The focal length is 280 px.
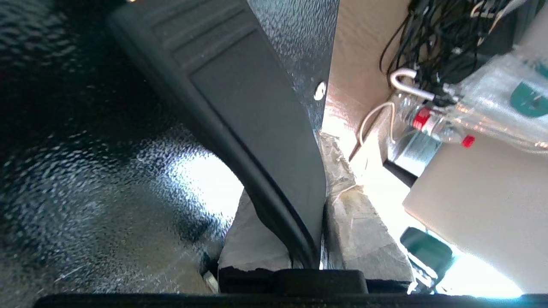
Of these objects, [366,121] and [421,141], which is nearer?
[366,121]

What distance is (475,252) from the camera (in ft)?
2.383

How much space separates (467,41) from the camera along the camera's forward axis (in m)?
0.746

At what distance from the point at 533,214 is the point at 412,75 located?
1.495ft

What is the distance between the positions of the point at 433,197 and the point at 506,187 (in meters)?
0.172

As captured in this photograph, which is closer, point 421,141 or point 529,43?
point 529,43

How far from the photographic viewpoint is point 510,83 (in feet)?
1.844

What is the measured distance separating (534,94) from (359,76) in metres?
0.345

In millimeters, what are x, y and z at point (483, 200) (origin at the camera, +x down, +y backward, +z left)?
(120, -729, -563)

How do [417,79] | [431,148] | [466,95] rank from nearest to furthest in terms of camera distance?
[466,95] → [417,79] → [431,148]

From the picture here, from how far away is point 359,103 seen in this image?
0.684 m

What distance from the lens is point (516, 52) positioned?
685 mm

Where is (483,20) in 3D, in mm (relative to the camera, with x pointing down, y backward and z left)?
(-351, -696, -537)

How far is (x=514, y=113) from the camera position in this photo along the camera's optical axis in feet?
1.874

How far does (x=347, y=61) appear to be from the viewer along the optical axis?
1.866 ft

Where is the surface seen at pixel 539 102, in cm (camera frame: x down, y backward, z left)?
(-10.8, -54.3, -53.2)

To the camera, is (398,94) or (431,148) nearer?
(398,94)

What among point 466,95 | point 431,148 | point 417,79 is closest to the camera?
point 466,95

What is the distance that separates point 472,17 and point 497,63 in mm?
209

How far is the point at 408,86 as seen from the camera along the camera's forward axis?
74.1 cm

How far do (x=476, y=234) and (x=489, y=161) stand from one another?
7.85 inches

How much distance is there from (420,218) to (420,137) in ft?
1.150

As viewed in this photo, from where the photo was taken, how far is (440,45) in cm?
72.9
